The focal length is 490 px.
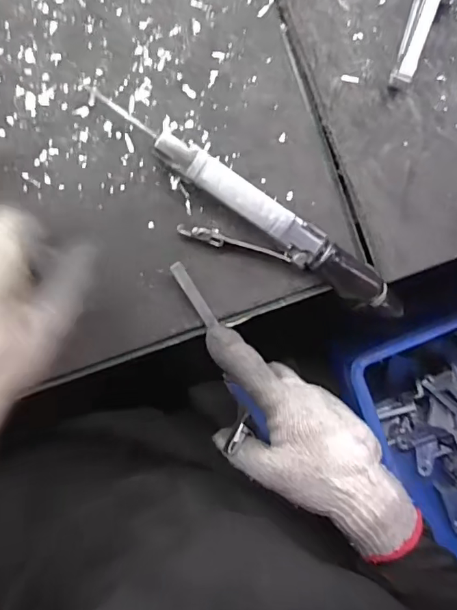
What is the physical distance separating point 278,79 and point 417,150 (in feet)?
0.42

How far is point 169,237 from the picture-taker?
0.39 metres

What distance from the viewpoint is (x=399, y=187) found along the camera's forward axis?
1.289 feet

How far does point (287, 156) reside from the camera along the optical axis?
15.43 inches

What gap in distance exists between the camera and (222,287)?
390 mm

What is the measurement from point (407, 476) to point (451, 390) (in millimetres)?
183

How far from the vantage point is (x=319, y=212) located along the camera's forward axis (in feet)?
1.29

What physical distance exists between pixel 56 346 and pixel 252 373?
14.9 cm

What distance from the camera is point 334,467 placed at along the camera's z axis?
14.21 inches

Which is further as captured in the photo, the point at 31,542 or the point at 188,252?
the point at 31,542

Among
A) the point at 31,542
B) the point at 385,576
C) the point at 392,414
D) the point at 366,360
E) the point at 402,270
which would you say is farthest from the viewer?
the point at 392,414

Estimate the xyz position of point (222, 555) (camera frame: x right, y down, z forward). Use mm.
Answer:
(-4, 154, 306)

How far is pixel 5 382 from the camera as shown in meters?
0.26

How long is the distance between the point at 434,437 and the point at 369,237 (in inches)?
23.16

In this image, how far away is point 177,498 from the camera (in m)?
0.40

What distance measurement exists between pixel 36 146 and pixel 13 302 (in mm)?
178

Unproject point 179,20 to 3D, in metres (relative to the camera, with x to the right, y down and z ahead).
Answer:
(-0.039, -0.225, 0.385)

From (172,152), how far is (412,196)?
0.640 ft

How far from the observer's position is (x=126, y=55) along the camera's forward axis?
1.254 feet

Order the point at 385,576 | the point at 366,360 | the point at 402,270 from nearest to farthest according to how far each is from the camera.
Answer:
the point at 385,576 < the point at 402,270 < the point at 366,360

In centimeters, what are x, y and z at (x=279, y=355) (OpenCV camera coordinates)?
(7.5, 7.4, 72.5)

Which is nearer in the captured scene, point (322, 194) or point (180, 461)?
point (322, 194)

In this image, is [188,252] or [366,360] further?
[366,360]
